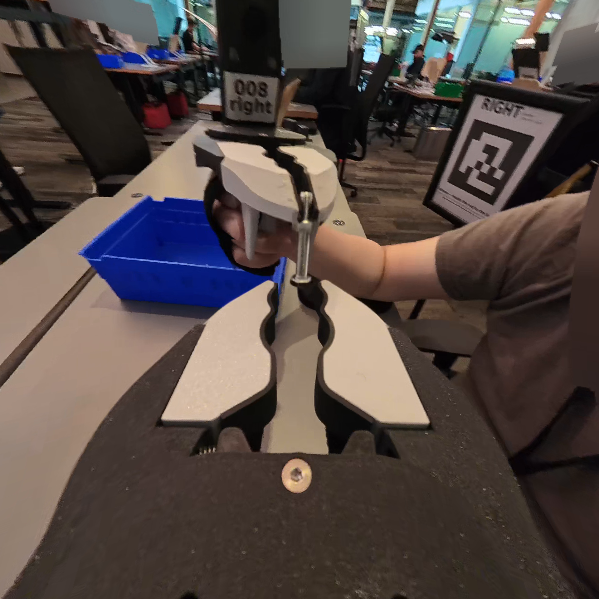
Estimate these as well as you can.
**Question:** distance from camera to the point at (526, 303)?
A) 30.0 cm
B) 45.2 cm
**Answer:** A

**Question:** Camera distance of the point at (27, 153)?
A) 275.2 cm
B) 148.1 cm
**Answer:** A

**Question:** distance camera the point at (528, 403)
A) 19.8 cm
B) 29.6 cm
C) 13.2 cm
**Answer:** B

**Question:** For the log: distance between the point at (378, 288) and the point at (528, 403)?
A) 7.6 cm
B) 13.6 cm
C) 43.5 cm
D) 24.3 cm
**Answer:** D

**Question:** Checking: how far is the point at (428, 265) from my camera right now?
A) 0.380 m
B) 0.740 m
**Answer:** A

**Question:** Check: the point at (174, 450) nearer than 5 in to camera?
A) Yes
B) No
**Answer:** A

